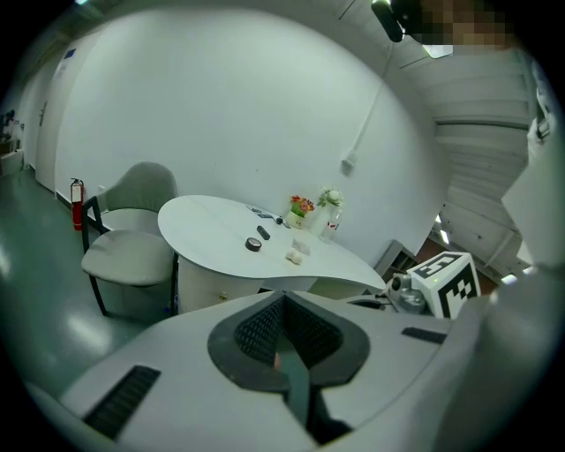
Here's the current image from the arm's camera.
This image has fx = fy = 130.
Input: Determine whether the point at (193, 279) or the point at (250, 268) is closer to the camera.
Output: point at (250, 268)
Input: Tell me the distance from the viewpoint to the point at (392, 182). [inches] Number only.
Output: 38.6
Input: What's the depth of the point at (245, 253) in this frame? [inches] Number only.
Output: 14.3
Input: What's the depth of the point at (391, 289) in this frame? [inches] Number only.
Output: 5.5
